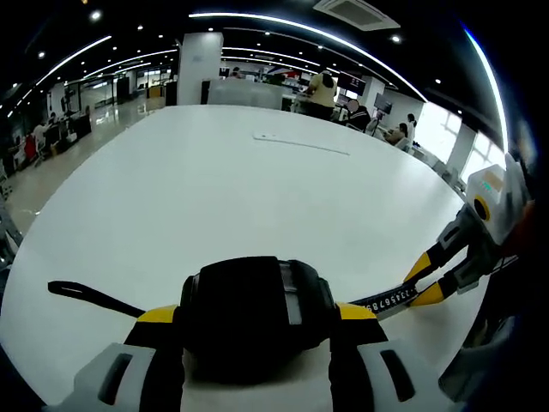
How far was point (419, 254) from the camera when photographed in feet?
0.683

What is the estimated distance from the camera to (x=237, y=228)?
0.656ft

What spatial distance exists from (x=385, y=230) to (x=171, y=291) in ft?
0.953

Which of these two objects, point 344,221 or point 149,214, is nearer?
point 149,214

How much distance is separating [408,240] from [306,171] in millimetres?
224

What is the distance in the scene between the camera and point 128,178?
243 mm

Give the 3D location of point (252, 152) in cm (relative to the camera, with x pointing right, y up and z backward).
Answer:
(-2.6, 13.3, -35.6)

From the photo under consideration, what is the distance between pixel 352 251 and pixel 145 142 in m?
0.492

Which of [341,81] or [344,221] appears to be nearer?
[344,221]

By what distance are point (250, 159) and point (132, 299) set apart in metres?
0.294

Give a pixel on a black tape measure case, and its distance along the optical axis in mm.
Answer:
[256, 314], 71 mm

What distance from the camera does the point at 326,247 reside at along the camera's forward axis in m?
0.197

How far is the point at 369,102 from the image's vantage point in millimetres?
4542

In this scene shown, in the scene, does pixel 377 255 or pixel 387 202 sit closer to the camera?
pixel 377 255

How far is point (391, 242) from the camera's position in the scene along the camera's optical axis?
0.717 feet

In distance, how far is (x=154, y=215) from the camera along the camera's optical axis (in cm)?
19.5

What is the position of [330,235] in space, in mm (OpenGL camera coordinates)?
(80, -22, -212)

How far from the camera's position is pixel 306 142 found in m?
0.458
